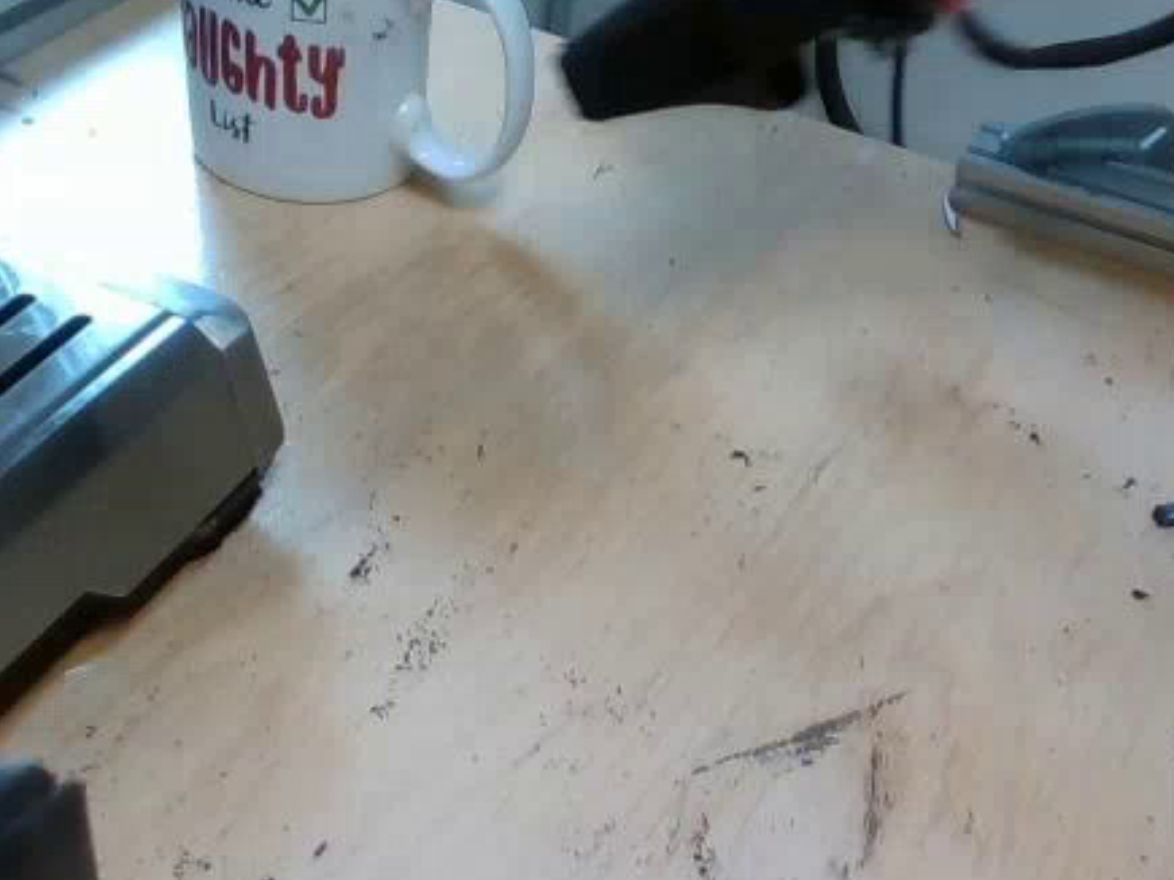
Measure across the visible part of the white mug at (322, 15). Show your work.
Physical span ~ 11.2 cm
Opposite edges: (181, 23), (521, 4)
Apparent span = sqrt((521 - 181)**2 + (23 - 4)**2) = 341 px
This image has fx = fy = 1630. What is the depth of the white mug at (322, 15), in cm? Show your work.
Depth = focal length * physical span / apparent span = 1630 * 11.2 / 341 = 53.5 cm
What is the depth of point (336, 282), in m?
0.52
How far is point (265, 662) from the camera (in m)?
0.39
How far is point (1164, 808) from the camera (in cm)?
39.6
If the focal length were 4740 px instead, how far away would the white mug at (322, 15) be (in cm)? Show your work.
Depth = focal length * physical span / apparent span = 4740 * 11.2 / 341 = 155.7 cm
